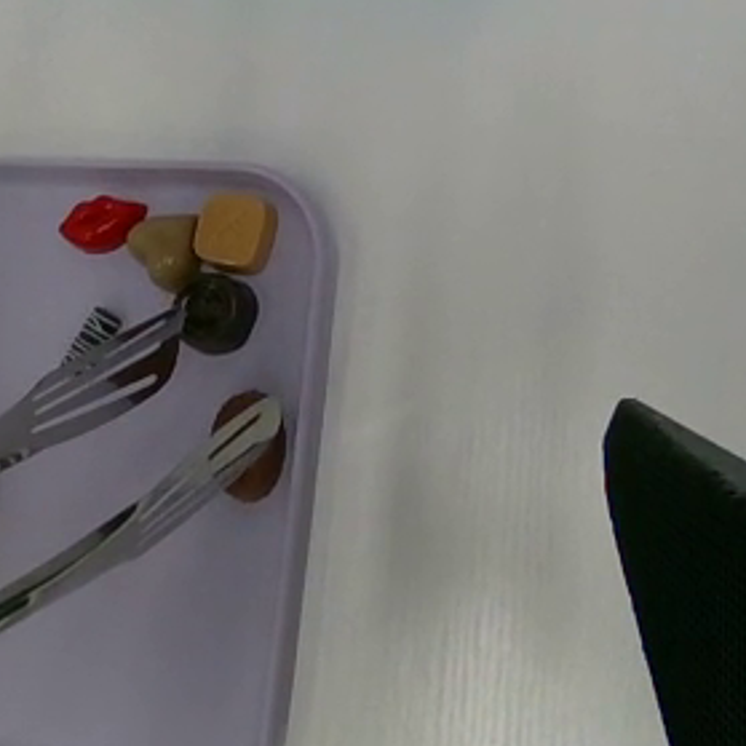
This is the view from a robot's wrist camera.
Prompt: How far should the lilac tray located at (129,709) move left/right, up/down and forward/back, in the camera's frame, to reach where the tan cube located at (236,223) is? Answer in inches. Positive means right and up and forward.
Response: +1.4, +6.4, +0.4

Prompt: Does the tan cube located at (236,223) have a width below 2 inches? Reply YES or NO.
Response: YES.

